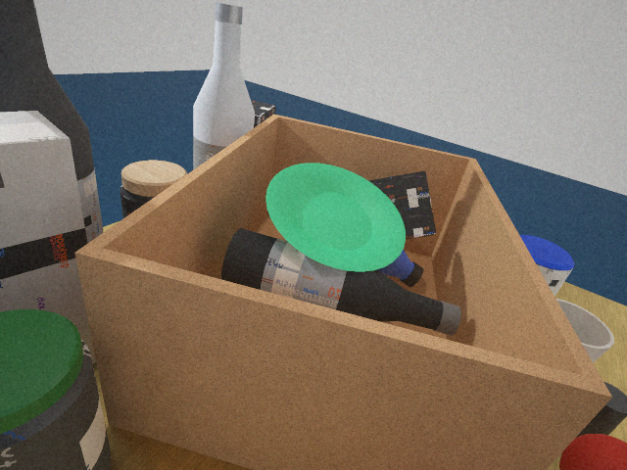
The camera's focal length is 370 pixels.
Answer this for the image: the bottle seen at (330, 284) closer to the camera than the spot at pixel (0, 230)? Yes or no?
no
Compute the depth of the plate seen at (335, 216) in camera coordinates. Give it in cm. Answer in a sentence.
The camera depth at the plate seen at (335, 216) is 41.2 centimetres.
Is it more than 100 centimetres from the camera to the spot at pixel (446, 158)? Yes or no?
no
From where this photo was taken, how far away is the spot at pixel (237, 429)? Give it in cm. Answer in a sentence.
The z-distance from the camera to the spot at pixel (237, 429) is 27.0 centimetres.
Which lies at a shorter distance from the camera: the spot at pixel (327, 228) or the spot at pixel (74, 370)? Answer in a sentence.
Of the spot at pixel (74, 370) and the spot at pixel (327, 228), the one nearer the lens is the spot at pixel (74, 370).
Tell me the distance between the camera and the spot at pixel (585, 466). Give it in cm. Answer in a sentence.
As far as I can tell, the spot at pixel (585, 466) is 28.9 centimetres from the camera.
